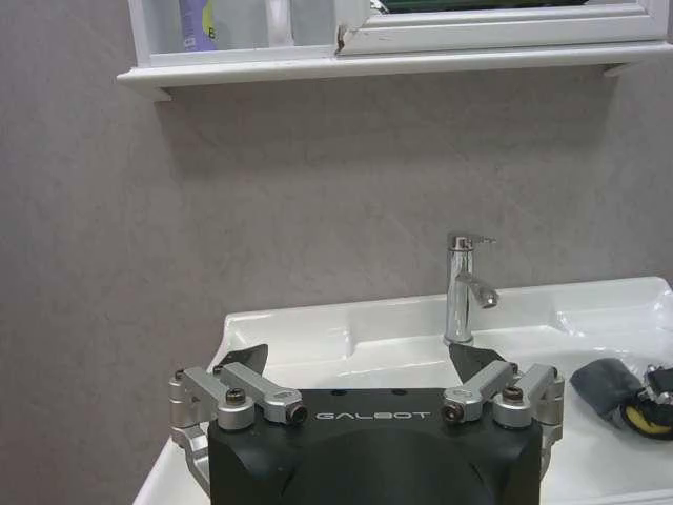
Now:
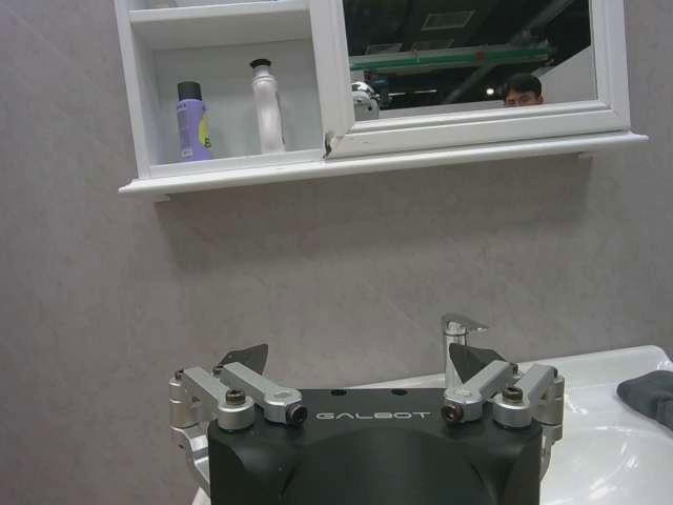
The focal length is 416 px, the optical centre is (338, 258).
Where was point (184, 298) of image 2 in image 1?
[185, 205]
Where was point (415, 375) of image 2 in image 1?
[417, 294]
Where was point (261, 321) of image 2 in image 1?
[263, 232]
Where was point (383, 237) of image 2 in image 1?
[392, 150]
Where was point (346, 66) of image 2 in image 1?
out of view
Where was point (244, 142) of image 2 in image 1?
[250, 35]
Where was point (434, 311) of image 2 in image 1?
[440, 231]
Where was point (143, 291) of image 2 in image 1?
[143, 196]
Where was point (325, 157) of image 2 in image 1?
[337, 53]
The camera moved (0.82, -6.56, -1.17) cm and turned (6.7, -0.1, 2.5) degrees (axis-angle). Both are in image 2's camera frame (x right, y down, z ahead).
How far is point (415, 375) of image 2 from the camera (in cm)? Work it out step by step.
Match in image 1: (417, 294)
Lens distortion: small
Corrected for the turn = (417, 294) rotated by (-6.7, 0.1, -2.5) degrees = (422, 340)
Parallax in y = 340 - 375 = -35 px
Pixels from centre = 340 - 258 = 82 px
Depth = (focal length * move down - pixels from centre * move ahead) / parallax = (416 * (-6.56) - 82 * (-1.17)) / (-35) = (-2728.96 - (-95.94)) / (-35) = -2633.02 / (-35) = 75.2 cm
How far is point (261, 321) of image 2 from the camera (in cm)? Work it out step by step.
Match in image 1: (263, 232)
Lens distortion: small
Corrected for the turn = (263, 232) rotated by (-6.7, 0.1, -2.5) degrees = (264, 284)
Parallax in y = 284 - 321 = -37 px
Pixels from centre = 284 - 258 = 26 px
Depth = (focal length * move down - pixels from centre * move ahead) / parallax = (416 * (-6.56) - 26 * (-1.17)) / (-37) = (-2728.96 - (-30.42)) / (-37) = -2698.54 / (-37) = 72.9 cm
